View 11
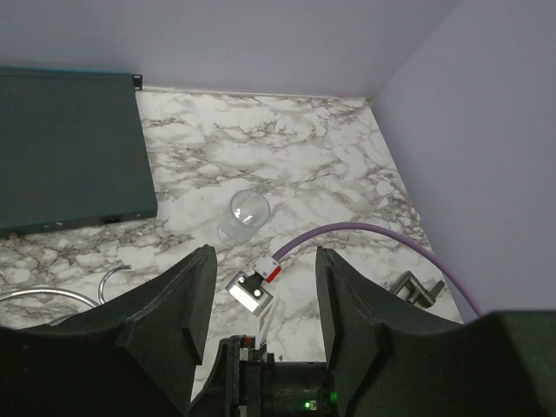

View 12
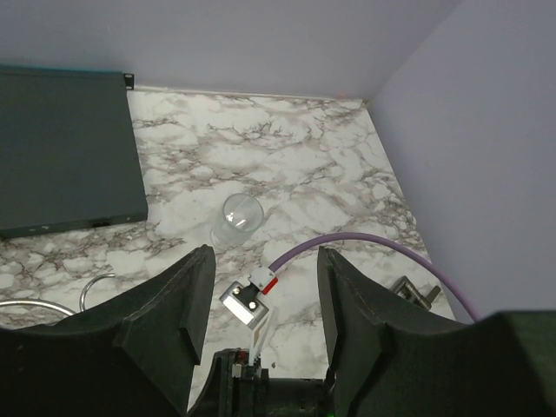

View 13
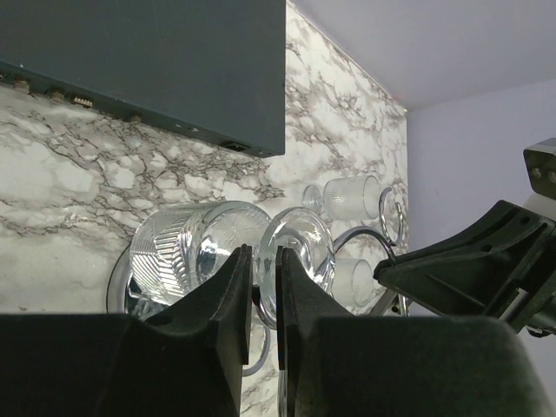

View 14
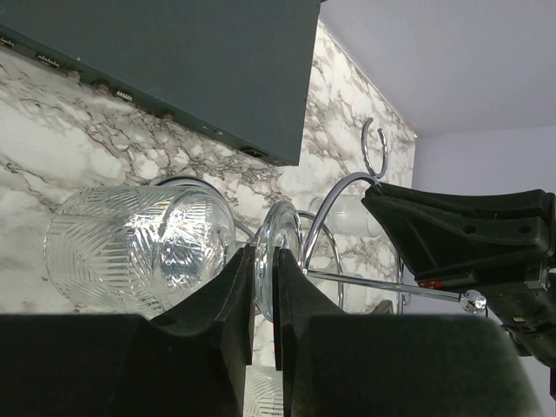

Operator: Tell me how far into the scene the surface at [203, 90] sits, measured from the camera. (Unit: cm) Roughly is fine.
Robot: Roughly 36 cm
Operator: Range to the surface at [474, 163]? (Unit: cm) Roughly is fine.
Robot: Roughly 95 cm
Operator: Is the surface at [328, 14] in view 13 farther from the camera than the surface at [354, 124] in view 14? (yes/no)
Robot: No
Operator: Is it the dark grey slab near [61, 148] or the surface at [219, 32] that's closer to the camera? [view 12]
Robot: The dark grey slab near [61, 148]
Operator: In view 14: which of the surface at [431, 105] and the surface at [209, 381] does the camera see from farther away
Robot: The surface at [431, 105]
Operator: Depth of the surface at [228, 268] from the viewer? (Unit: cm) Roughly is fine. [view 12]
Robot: Roughly 61 cm
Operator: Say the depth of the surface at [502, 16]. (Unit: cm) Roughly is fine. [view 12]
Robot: Roughly 65 cm
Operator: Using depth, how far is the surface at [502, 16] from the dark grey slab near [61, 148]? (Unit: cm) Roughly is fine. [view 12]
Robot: Roughly 83 cm
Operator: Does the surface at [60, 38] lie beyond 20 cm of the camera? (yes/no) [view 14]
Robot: Yes
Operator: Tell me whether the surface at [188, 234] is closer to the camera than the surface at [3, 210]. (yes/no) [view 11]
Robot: No
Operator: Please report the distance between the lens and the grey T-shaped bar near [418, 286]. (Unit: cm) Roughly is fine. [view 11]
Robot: Roughly 73 cm
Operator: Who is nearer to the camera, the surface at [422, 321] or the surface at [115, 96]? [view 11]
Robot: The surface at [422, 321]
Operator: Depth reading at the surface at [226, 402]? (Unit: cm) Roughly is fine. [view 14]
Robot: Roughly 8 cm
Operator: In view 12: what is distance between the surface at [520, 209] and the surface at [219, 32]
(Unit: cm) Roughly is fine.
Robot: Roughly 67 cm
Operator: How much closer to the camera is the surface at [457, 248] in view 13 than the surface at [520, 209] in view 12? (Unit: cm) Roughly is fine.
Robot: 39 cm
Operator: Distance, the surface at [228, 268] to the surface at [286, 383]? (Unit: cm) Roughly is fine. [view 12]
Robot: Roughly 35 cm
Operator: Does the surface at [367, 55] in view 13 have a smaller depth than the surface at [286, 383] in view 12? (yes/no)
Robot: No
